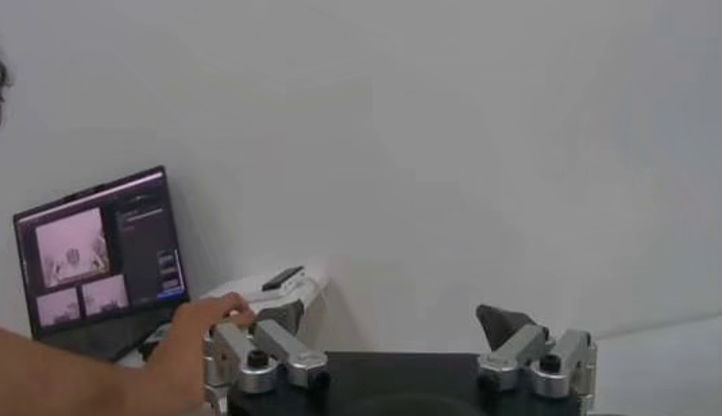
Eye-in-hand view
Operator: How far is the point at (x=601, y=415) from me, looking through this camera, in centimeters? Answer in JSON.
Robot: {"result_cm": 50.2}
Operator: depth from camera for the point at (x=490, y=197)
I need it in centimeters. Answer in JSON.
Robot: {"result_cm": 65.6}
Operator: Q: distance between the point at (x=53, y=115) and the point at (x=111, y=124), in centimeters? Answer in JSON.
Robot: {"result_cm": 13.0}
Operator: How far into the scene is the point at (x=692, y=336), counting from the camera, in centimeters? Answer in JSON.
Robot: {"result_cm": 57.7}
